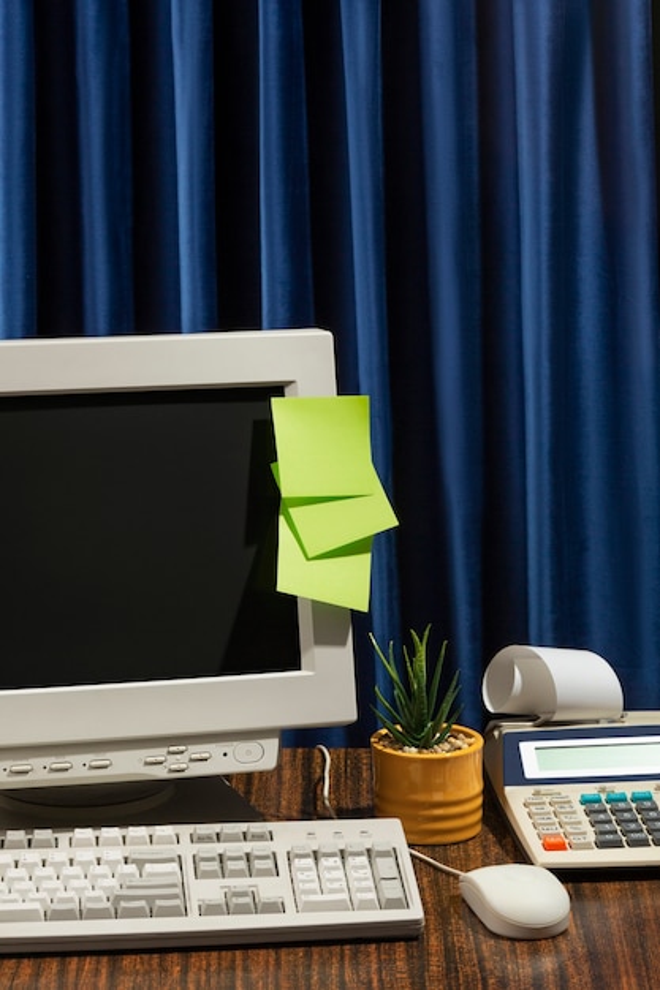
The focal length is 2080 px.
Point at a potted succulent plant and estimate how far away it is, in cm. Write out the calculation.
Position in the image: (424, 750)
Endpoints: (412, 630), (440, 842)
Apparent span = √((440 - 412)² + (842 - 630)²) = 214 px
True span ≈ 15.3 cm
Distance from the camera = focal length · true span / apparent span = 2080 · 15.3 / 214 = 148.7 cm
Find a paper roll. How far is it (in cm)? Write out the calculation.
Position in the image: (553, 685)
Endpoints: (483, 679), (622, 691)
Apparent span = √((622 - 483)² + (691 - 679)²) = 140 px
True span ≈ 10.5 cm
Distance from the camera = focal length · true span / apparent span = 2080 · 10.5 / 140 = 156.0 cm
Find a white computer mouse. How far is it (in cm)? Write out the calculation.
Position in the image: (516, 900)
Endpoints: (459, 883), (568, 914)
Apparent span = √((568 - 459)² + (914 - 883)²) = 113 px
True span ≈ 7.3 cm
Distance from the camera = focal length · true span / apparent span = 2080 · 7.3 / 113 = 134.4 cm
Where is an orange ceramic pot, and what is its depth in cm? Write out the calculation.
Position in the image: (431, 789)
Endpoints: (374, 772), (481, 805)
Apparent span = √((481 - 374)² + (805 - 772)²) = 112 px
True span ≈ 8.0 cm
Distance from the camera = focal length · true span / apparent span = 2080 · 8.0 / 112 = 148.6 cm
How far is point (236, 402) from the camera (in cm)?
146.8
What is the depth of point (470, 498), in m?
1.804
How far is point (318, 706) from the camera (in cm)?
147.4
